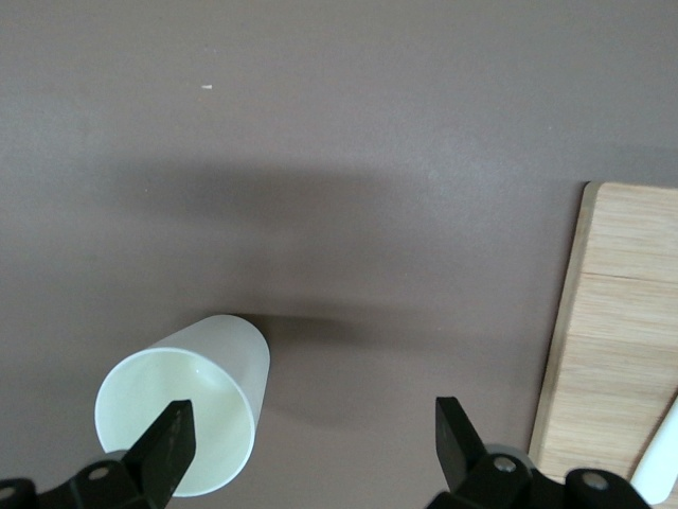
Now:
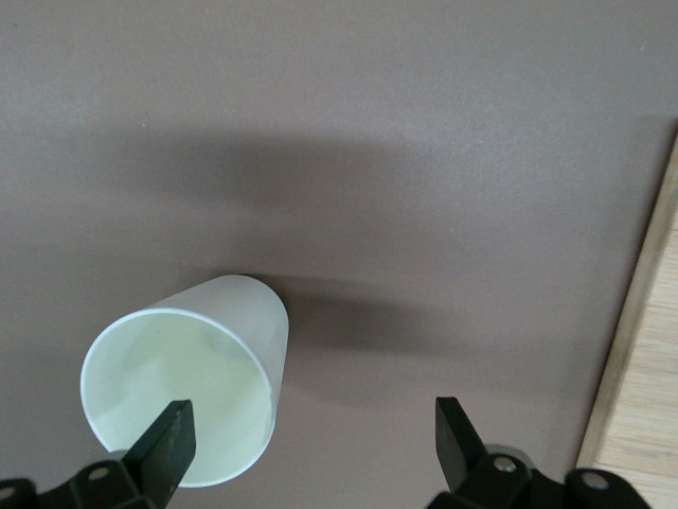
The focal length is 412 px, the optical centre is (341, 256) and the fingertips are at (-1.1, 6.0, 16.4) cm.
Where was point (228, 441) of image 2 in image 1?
[214, 458]
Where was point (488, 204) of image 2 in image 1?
[448, 231]
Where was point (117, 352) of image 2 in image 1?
[123, 385]
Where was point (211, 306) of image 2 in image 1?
[202, 344]
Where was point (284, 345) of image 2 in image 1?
[265, 377]
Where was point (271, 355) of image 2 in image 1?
[253, 385]
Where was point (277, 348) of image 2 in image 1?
[258, 379]
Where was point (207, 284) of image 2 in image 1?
[199, 324]
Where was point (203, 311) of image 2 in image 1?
[195, 348]
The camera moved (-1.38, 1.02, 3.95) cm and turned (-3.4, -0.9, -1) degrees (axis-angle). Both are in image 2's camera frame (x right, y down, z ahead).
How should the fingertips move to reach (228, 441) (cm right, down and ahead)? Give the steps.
Same point in image 1: (214, 458)
Lens distortion: small
Corrected for the turn = (214, 458) rotated by (3.4, 0.9, 1) degrees = (221, 426)
Shift in y = 426 − 441 = -15 px
Pixels from centre = 426 − 256 = 170 px
Depth = (focal length × move down − pixels from centre × move ahead) ÷ shift = (412 × 1.02 − 170 × 3.95) ÷ (-15) = (420.24 − 671.5) ÷ (-15) = -251.26 ÷ (-15) = 16.8 cm
Right of the camera = (x − centre x) × depth ÷ focal length = (228 − 341) × 16.8 ÷ 412 = -4.6 cm
Down from the camera = (y − centre y) × depth ÷ focal length = (441 − 256) × 16.8 ÷ 412 = 7.5 cm
From the fingertips = (right, down, depth) − fingertips = (-4.6, 7.5, 16.8) − (-1.1, 6.0, 16.4) = (-3.5, 1.5, 0.4) cm
Between the fingers? maybe
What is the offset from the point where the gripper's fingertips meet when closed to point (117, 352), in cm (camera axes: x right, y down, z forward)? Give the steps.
Same point in image 1: (123, 385)
Lens distortion: small
Corrected for the turn = (123, 385) rotated by (3.4, 0.9, 1) degrees = (133, 354)
Shift in x = 133 − 117 = 16 px
Pixels from centre = 133 − 341 = -208 px
Depth = (focal length × move right − pixels from centre × move ahead) ÷ shift = (412 × (-1.38) − (-208) × 3.95) ÷ 16 = (-568.56 − (-821.6)) ÷ 16 = 253.04 ÷ 16 = 15.8 cm
Right of the camera = (x − centre x) × depth ÷ focal length = (117 − 341) × 15.8 ÷ 412 = -8.6 cm
Down from the camera = (y − centre y) × depth ÷ focal length = (352 − 256) × 15.8 ÷ 412 = 3.7 cm
From the fingertips = (right, down, depth) − fingertips = (-8.6, 3.7, 15.8) − (-1.1, 6.0, 16.4) = (-7.5, -2.3, -0.6) cm
Between the fingers? no
